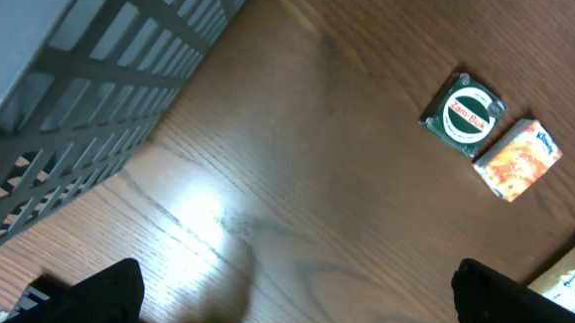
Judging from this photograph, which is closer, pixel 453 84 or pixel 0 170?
pixel 0 170

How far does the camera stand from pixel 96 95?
15.3cm

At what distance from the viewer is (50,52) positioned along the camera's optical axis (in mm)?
102

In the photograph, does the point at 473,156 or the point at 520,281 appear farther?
the point at 520,281

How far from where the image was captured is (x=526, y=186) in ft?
1.084

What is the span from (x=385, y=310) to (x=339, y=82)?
0.269 meters

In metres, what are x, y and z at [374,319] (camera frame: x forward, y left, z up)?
(0.377, -0.104, -0.188)

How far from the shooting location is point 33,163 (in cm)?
14.0

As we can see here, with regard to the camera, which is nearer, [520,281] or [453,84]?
[453,84]

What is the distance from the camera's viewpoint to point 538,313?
6.2cm

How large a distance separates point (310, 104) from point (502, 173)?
0.213 m

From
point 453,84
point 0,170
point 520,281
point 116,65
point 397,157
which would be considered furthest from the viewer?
point 520,281

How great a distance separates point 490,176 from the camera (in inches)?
13.07

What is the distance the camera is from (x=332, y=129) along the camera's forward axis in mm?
346

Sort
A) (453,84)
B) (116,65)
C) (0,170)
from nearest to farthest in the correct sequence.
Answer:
(0,170) < (116,65) < (453,84)

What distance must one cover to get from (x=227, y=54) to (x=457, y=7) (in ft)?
0.801

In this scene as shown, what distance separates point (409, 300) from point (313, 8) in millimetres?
345

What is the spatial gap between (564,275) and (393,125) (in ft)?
0.853

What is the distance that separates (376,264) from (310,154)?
0.493 ft

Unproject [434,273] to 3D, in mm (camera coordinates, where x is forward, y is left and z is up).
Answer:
(371, -173, -132)

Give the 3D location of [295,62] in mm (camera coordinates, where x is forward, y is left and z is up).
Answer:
(336, -8, 103)

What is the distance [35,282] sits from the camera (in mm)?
358

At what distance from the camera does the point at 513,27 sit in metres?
0.336
